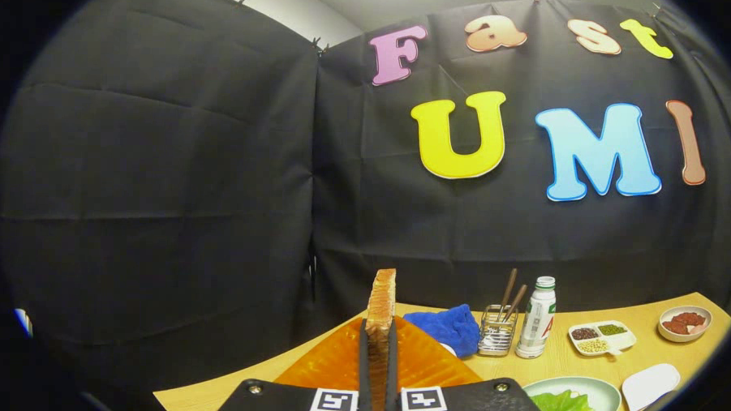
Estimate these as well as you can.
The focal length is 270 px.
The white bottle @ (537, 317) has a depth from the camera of 37.7cm.
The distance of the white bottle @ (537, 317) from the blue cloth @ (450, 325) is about 19.6cm.
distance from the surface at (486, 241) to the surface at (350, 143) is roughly 67.3cm
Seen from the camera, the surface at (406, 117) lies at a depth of 92.2cm.
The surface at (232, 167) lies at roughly 81.9cm from the camera.
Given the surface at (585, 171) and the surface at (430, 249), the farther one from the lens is the surface at (430, 249).
